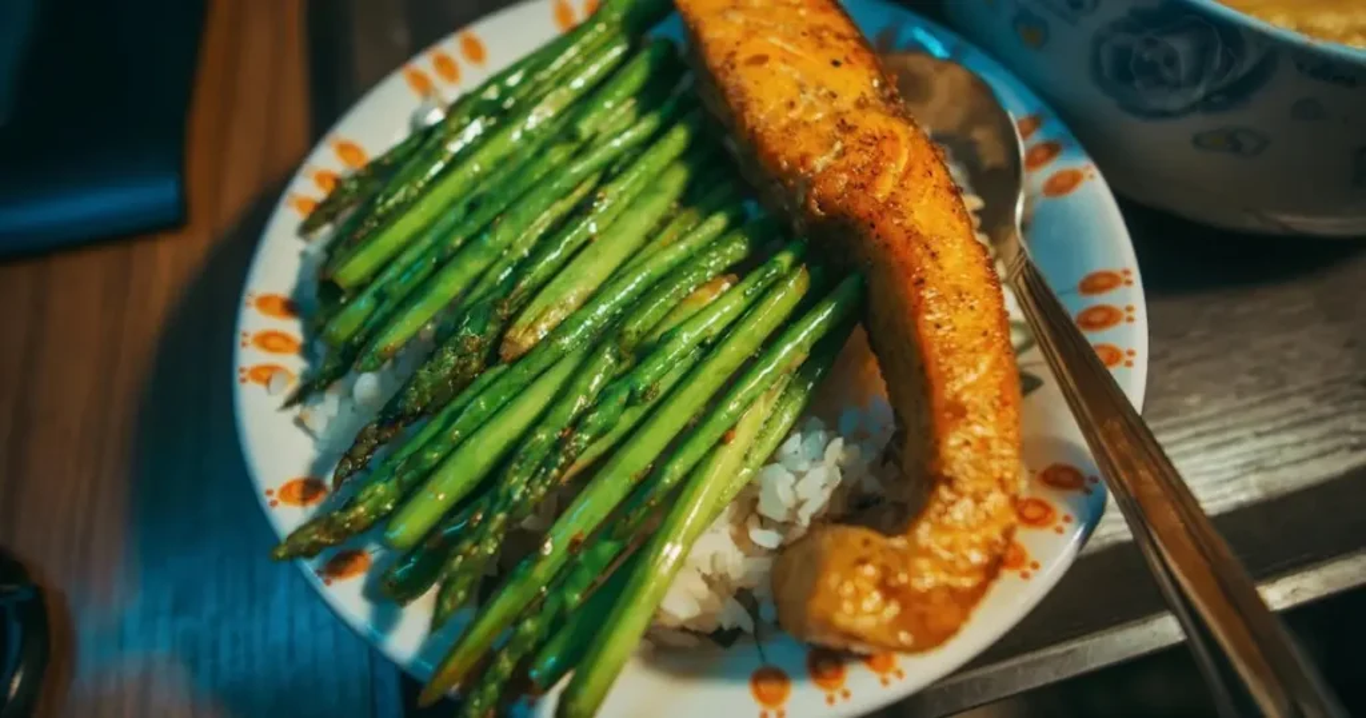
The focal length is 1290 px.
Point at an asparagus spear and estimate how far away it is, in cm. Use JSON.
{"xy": [631, 474], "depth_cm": 33.1}
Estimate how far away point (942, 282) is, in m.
0.337
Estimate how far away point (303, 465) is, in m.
0.360
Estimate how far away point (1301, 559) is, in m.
0.357
